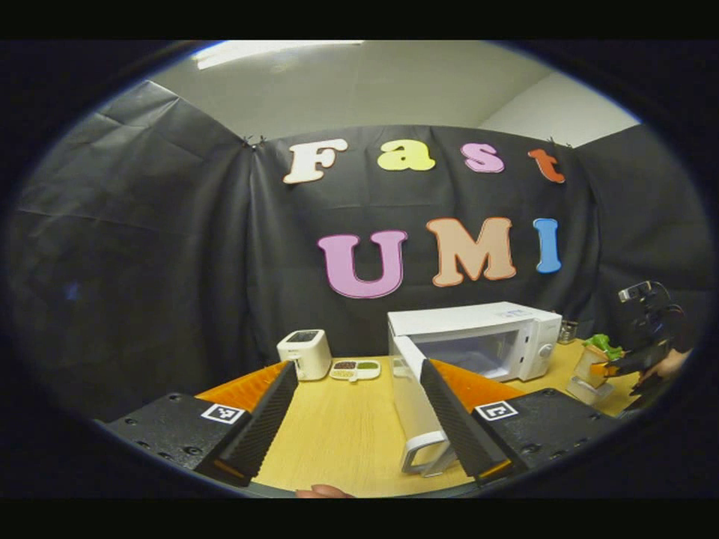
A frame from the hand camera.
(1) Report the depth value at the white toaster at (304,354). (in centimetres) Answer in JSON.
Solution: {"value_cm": 60.4}
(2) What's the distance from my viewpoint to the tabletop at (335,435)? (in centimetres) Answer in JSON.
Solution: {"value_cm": 38.2}
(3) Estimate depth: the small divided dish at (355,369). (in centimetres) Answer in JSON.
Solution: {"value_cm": 72.6}
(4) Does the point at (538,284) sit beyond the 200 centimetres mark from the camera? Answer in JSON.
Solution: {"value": false}
